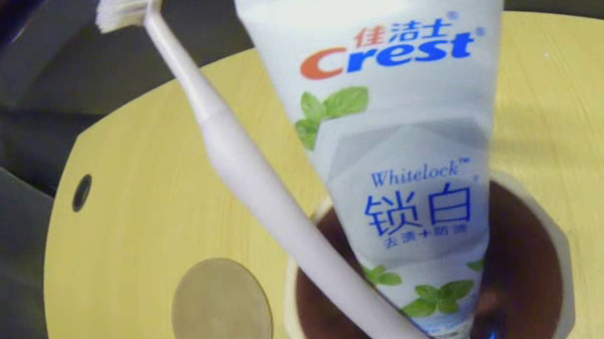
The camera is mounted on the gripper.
Input: What depth would a depth sensor at the camera report for the surface at (208, 134)? In cm, please.
Output: 8.1 cm
Input: Which one is closer to the lens, the toothbrush located at (235, 158) or the coaster located at (221, 320), in this image?
Output: the toothbrush
Input: Is the surface at (307, 248) more remote from the camera than the surface at (539, 196)?
Output: no
Input: Based on this photo, what's the distance between the coaster located at (221, 320) and the toothbrush located at (235, 158)? In cm, please.
Output: 18.0 cm
Input: depth of the surface at (586, 293)
In cm, please.
Output: 11.7 cm
Input: Report the point-to-point distance between the surface at (237, 96) and the surface at (264, 151). In cm, please.
Output: 10.2 cm
Input: Depth-wise, which is further back, the surface at (237, 96) or the surface at (178, 289)?
Output: the surface at (237, 96)
